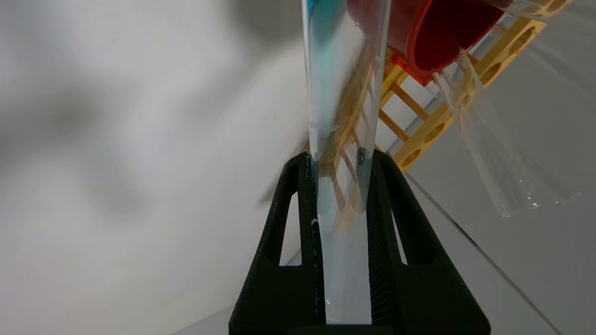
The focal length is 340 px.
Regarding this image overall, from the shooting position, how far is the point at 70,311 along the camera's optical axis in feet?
1.03

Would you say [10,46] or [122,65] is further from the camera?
[122,65]

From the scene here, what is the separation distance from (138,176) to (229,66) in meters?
0.10

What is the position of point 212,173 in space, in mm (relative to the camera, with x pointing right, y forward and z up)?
(-73, 292, -5)

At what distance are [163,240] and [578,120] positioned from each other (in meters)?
0.47

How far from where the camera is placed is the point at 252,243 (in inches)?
18.88

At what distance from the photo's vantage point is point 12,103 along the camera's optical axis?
156 mm

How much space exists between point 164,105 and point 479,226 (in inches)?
16.51

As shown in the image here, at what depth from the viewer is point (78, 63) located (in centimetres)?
16.0

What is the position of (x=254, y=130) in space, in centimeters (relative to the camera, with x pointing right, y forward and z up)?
(-3.6, 28.2, 3.0)

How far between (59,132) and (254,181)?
0.19 metres

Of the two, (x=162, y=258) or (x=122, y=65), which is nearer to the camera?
(x=122, y=65)

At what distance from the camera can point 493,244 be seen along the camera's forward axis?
43.2 cm

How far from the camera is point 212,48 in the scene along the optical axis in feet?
0.65

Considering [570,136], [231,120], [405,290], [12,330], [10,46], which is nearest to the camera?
[405,290]

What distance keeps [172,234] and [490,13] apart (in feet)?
1.01

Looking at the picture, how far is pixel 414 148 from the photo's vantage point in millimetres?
283

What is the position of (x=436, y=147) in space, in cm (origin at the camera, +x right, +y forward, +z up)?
(19.9, 47.7, 2.8)

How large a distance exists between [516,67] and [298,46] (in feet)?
1.06

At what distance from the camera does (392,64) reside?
30.5 centimetres

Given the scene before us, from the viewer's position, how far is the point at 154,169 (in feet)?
0.80

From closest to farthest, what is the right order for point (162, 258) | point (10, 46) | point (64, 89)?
point (10, 46) → point (64, 89) → point (162, 258)

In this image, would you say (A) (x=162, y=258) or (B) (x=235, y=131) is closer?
(B) (x=235, y=131)
